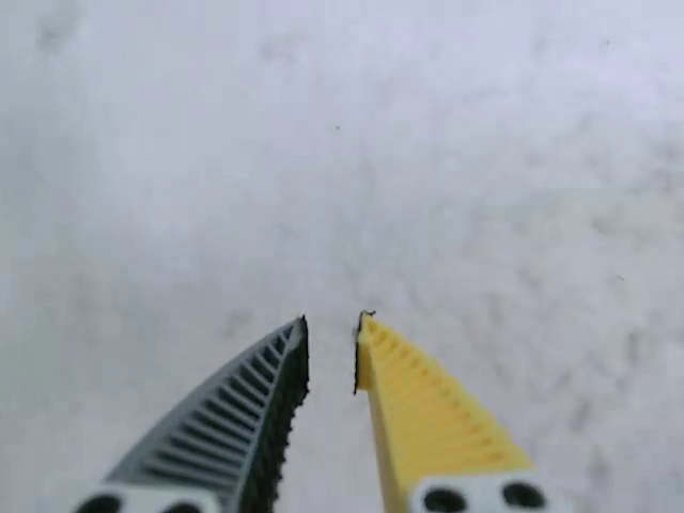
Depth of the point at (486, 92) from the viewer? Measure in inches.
Around 7.8 in.
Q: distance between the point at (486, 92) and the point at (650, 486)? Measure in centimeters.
That's roughly 15.8 cm.
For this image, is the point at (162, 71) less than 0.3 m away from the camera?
Yes
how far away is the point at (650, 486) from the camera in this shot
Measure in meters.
I'd say 0.165 m.
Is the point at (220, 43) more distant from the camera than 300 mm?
No
